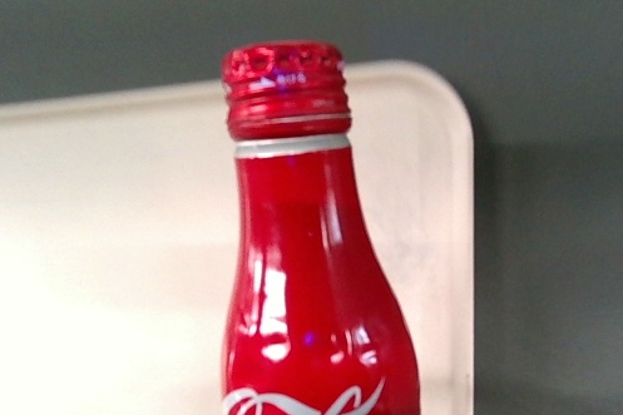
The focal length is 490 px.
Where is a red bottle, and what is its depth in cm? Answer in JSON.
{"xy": [321, 385], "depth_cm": 10.4}
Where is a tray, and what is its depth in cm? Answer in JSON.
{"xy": [98, 231], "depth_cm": 26.8}
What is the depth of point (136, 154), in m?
0.256
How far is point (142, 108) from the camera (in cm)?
25.3
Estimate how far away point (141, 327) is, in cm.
26.9
